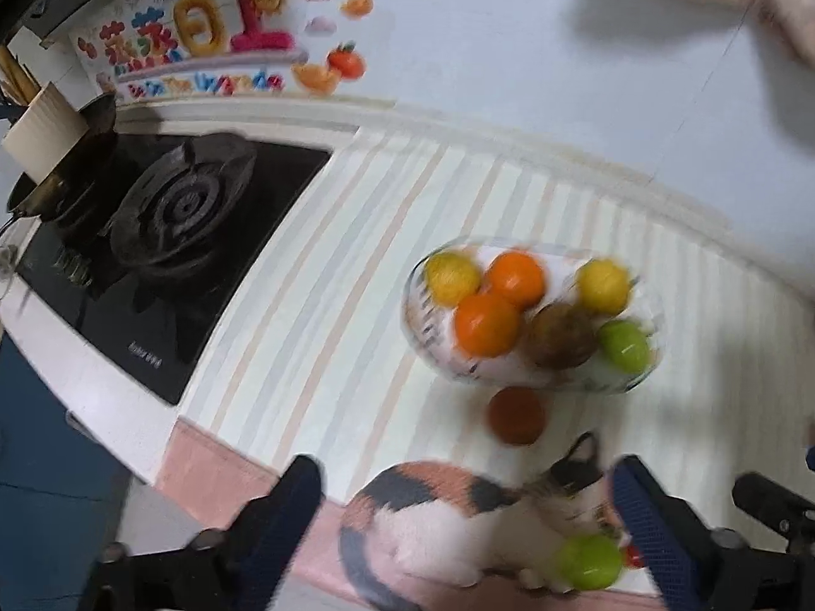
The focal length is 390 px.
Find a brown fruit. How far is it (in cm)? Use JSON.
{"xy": [562, 334], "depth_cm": 33.6}
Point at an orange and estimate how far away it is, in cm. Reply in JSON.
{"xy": [488, 322], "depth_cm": 33.6}
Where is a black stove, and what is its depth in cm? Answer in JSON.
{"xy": [183, 214], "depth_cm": 41.1}
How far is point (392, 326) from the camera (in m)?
0.394
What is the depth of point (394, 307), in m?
0.402
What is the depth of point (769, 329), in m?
0.438
